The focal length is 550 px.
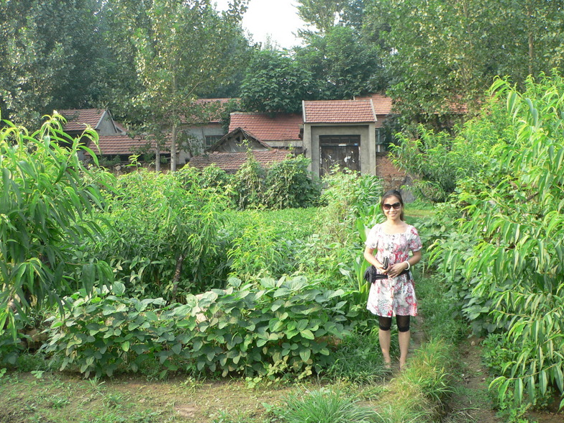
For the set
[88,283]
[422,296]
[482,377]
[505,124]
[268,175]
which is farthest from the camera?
[268,175]

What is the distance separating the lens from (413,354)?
4691 millimetres

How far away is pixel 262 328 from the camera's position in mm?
4303

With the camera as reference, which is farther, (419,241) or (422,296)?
(422,296)

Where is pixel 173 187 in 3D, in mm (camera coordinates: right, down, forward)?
(-1290, -287, 6581)

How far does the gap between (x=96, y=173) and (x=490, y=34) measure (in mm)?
20107

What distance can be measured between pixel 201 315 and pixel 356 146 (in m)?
21.0

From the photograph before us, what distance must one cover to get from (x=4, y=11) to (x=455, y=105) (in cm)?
2067

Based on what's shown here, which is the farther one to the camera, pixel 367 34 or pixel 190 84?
pixel 367 34

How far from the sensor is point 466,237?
241 inches

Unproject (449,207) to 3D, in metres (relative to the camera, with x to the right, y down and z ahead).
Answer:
(2.63, -0.06, 8.70)

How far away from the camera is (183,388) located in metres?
4.17

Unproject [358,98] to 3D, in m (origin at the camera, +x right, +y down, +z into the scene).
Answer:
(4.61, -6.81, 33.23)

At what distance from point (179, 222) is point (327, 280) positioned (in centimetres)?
185

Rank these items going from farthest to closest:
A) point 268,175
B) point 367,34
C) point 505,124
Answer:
point 367,34 > point 268,175 > point 505,124

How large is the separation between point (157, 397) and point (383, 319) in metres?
1.83

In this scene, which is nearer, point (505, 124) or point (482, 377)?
point (482, 377)

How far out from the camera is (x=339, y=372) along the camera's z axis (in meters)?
4.28

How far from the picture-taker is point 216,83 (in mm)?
27676

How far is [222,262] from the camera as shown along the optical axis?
6776 millimetres

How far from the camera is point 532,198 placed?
13.2 ft

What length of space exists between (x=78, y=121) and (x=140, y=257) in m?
26.7

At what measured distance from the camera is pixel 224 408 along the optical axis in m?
3.79
